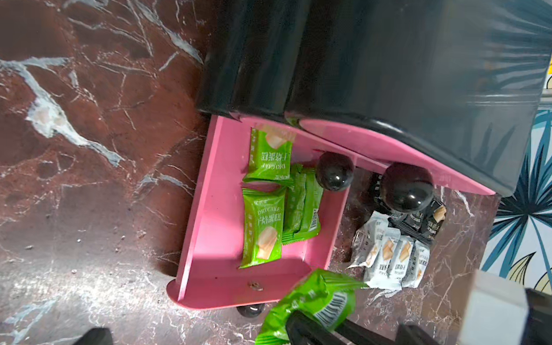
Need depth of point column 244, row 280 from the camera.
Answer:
~302 mm
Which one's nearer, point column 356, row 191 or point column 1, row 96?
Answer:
point column 1, row 96
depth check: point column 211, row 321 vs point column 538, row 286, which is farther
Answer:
point column 538, row 286
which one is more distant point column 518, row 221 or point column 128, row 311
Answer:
point column 518, row 221
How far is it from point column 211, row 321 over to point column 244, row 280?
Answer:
~55 mm
